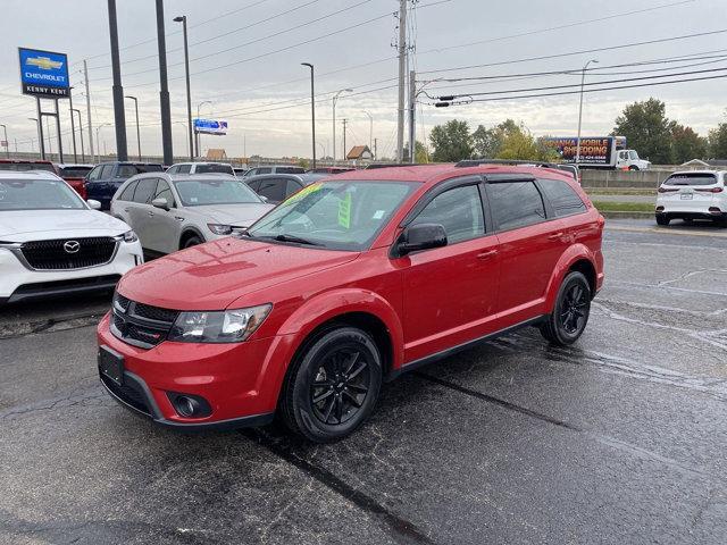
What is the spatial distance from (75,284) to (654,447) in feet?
19.1

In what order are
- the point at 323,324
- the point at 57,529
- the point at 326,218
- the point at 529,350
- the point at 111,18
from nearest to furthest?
1. the point at 57,529
2. the point at 323,324
3. the point at 326,218
4. the point at 529,350
5. the point at 111,18

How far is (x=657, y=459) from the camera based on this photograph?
3326 millimetres

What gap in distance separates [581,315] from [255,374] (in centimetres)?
371

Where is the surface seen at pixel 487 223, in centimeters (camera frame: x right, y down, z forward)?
(99, -39, 444)

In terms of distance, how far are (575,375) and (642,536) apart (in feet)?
7.12

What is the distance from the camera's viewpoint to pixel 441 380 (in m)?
4.55

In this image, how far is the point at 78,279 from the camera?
623 centimetres

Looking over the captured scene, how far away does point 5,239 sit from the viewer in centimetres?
586

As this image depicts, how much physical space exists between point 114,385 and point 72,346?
236 cm

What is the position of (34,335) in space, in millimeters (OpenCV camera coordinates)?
(-3400, 652, 5754)

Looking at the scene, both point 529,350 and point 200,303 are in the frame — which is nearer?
point 200,303

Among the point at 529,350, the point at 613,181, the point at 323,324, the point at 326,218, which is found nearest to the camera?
the point at 323,324

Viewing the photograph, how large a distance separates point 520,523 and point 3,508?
258cm

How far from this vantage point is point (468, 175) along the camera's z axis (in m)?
4.43

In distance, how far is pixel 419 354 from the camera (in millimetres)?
3916

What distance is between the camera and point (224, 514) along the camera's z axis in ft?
9.10

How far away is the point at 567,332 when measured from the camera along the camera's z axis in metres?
5.41

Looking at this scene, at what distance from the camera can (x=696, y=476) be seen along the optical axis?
10.3ft

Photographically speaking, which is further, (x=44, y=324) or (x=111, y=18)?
(x=111, y=18)

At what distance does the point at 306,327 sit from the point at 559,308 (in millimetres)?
2967

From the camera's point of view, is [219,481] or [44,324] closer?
[219,481]

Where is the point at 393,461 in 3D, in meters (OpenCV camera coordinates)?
(0.18, 1.12, 3.29)
